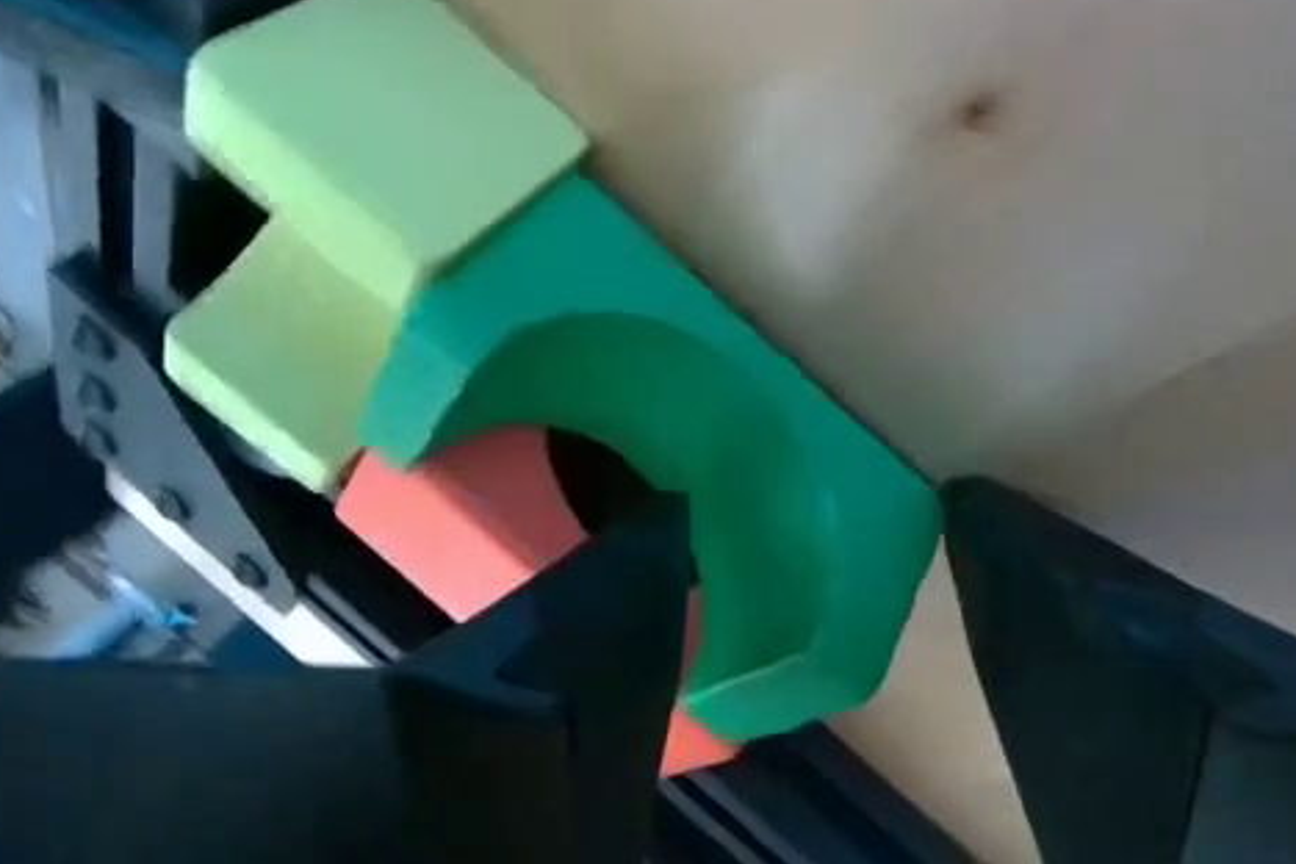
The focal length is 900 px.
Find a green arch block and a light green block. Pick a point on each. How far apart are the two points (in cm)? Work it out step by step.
Green arch block: at (566, 330), depth ≈ 9.6 cm
Light green block: at (364, 117), depth ≈ 8.9 cm
Difference across the image ≈ 2.8 cm
Depth difference = 9.6 - 8.9 = 0.7 cm
Distance = √(difference across the image² + depth difference²) = √(2.8² + 0.7²) = 2.9 cm
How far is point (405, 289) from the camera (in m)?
0.086
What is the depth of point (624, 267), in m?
0.101
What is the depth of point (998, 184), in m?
0.087
